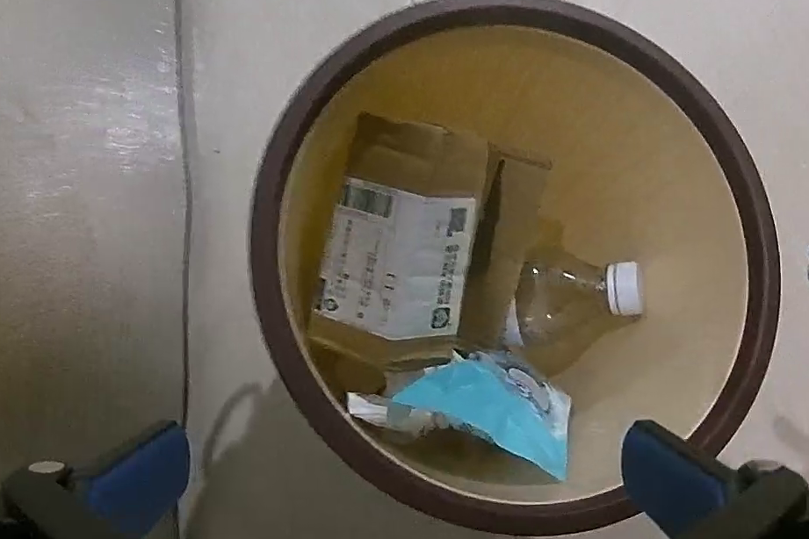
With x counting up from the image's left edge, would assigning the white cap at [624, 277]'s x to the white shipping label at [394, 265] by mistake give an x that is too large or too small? too large
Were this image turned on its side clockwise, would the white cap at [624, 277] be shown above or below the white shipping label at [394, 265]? below
